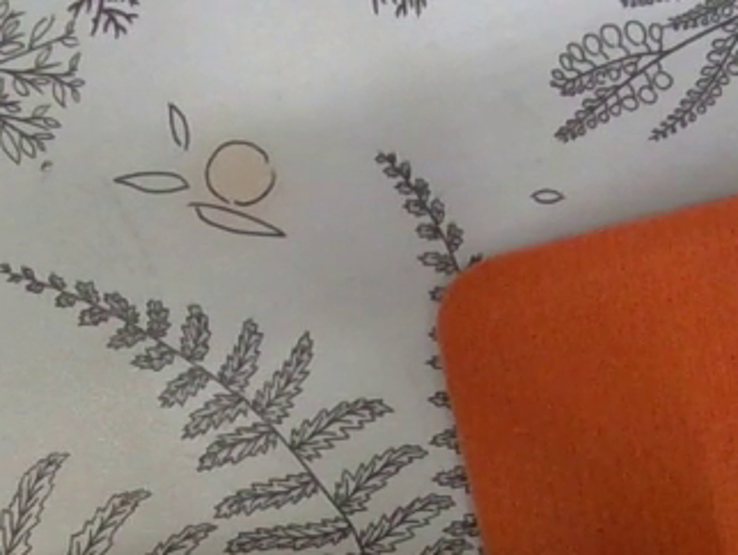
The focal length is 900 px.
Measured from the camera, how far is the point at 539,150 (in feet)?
0.323

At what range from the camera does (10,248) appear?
9.8cm

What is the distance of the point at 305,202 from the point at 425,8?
25mm

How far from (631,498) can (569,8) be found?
5.3cm

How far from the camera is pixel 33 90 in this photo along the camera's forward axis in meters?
0.099

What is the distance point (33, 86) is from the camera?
0.099 m

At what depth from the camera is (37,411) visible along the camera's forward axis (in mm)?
97

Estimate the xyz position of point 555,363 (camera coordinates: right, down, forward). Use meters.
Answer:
(0.020, 0.009, 0.094)

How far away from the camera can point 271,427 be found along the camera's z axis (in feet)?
0.318

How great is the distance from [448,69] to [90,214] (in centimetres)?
4.2

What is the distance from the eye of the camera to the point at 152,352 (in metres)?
0.097

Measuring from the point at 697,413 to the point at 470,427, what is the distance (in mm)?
24

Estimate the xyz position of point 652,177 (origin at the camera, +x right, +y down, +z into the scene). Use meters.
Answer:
(0.031, -0.011, 0.098)

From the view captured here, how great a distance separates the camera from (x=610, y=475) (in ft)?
0.307

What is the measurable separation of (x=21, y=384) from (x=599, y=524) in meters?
0.064

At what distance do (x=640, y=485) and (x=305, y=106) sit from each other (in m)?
0.054

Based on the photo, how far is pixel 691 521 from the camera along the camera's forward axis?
9.3 centimetres

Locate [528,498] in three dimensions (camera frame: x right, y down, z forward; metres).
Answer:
(0.017, 0.024, 0.094)
